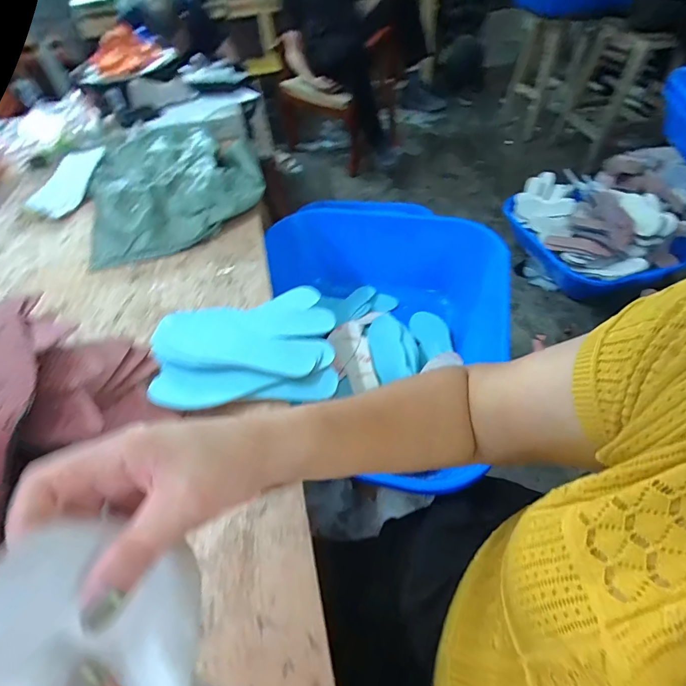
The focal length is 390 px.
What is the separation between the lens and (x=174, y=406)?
1.493 feet

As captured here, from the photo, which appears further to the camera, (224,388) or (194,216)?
(194,216)

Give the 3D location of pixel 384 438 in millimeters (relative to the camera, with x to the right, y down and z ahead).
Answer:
(33, 76, 310)

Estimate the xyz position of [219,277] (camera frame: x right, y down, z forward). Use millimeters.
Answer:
(-201, -107, 638)

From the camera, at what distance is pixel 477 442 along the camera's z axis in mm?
353

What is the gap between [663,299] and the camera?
0.224 metres

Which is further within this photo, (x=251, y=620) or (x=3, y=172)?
(x=3, y=172)

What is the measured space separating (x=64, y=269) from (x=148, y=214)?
0.176 m

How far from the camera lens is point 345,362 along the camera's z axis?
0.740 metres

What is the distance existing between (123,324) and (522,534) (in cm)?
56.7

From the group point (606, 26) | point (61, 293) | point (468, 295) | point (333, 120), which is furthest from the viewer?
point (333, 120)

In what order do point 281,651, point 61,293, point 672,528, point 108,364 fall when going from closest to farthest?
point 672,528 → point 281,651 → point 108,364 → point 61,293

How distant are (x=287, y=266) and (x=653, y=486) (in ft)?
2.740

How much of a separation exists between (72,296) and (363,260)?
1.903ft

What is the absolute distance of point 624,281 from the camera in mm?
1316

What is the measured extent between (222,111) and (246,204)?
349mm

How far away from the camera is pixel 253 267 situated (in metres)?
0.634

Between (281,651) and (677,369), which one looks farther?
(281,651)

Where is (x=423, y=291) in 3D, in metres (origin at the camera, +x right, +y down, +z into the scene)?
(0.189, -0.122, 0.909)

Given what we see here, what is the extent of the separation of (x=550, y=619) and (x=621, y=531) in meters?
0.063

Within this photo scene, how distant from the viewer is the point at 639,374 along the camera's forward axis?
21.1 centimetres

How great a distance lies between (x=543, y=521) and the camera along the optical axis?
23.8 centimetres

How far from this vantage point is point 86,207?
0.782 m
